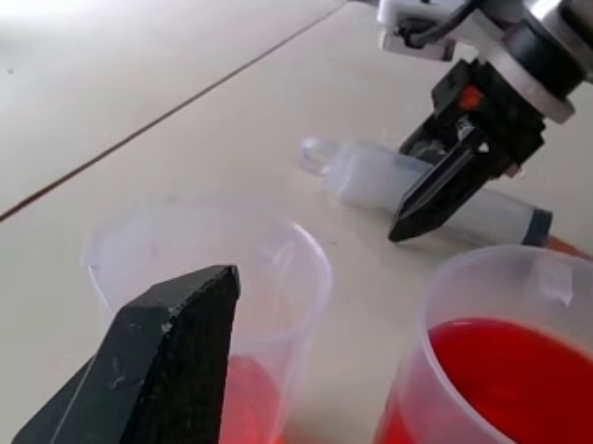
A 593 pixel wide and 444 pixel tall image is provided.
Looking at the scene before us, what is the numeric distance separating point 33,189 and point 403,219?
0.200 meters

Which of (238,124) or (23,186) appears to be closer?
(23,186)

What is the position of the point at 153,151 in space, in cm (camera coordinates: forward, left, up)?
(42.8, 8.7, 4.3)

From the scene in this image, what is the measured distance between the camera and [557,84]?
0.347 m

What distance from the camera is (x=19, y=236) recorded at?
0.343m

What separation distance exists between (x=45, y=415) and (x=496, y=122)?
1.061 feet

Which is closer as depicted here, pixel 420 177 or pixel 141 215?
pixel 141 215

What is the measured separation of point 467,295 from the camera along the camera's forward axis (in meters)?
0.218

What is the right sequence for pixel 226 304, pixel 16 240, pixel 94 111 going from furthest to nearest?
pixel 94 111 → pixel 16 240 → pixel 226 304

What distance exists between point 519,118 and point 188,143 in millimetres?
206

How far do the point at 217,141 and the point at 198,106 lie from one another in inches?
1.87

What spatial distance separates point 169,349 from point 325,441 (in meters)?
0.212

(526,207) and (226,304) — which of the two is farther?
(526,207)

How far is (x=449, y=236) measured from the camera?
403 mm

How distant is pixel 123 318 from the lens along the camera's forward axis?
78 mm

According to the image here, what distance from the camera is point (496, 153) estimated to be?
355 mm

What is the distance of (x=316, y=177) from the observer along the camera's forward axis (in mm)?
432

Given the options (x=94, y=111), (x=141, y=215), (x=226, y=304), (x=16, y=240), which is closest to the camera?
(x=226, y=304)

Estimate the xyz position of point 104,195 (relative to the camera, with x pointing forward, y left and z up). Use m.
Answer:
(0.384, 0.104, 0.015)

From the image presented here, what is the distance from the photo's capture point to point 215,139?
45.1 centimetres

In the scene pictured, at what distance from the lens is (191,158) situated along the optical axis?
1.405 feet

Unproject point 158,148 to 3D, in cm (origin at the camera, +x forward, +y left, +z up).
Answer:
(43.3, 8.4, 4.5)

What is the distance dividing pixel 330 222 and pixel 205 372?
31.1cm
